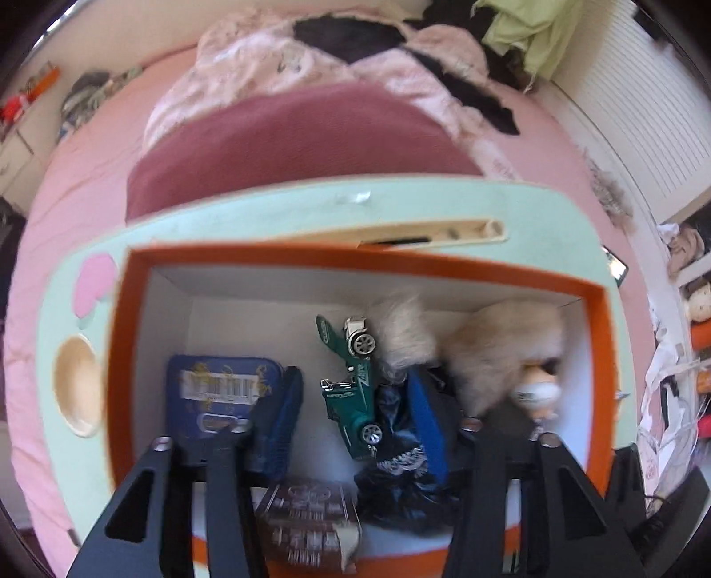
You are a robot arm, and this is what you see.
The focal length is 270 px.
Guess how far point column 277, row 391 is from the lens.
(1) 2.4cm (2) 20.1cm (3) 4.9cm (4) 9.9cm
4
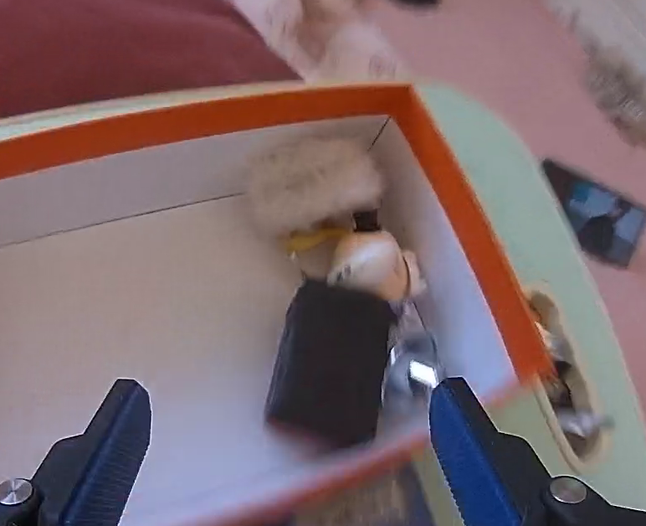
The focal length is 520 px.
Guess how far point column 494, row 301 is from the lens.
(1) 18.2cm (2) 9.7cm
1
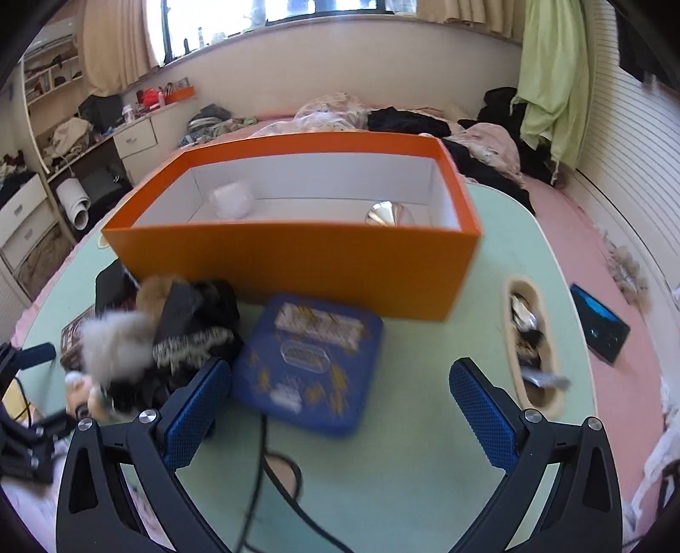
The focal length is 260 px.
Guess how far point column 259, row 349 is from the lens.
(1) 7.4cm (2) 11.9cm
2
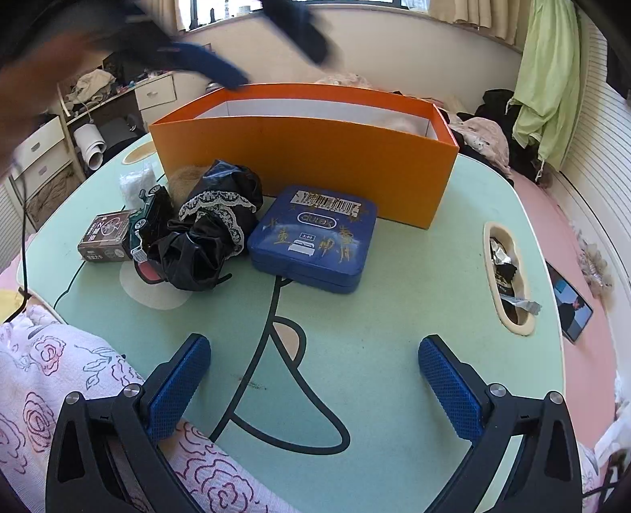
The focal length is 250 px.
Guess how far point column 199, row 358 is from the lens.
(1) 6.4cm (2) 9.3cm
2
